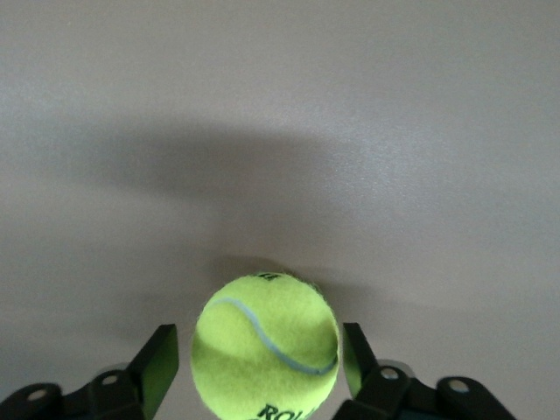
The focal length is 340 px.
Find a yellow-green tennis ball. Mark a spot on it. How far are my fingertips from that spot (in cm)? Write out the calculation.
Where the fingertips would meet: pixel (259, 334), depth ≈ 16.4 cm
Yellow-green tennis ball: pixel (265, 347), depth ≈ 13.2 cm
Forward = object depth − fingertip depth = 13.2 − 16.4 = -3.2 cm
Right of the fingertips ≈ 0.4 cm
Down from the fingertips ≈ -0.6 cm
Distance = √(forward² + right² + down²) = √((-3.2)² + 0.4² + (-0.6)²) = 3.3 cm
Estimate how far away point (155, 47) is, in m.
0.166
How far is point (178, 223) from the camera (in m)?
0.179
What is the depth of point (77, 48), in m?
0.167
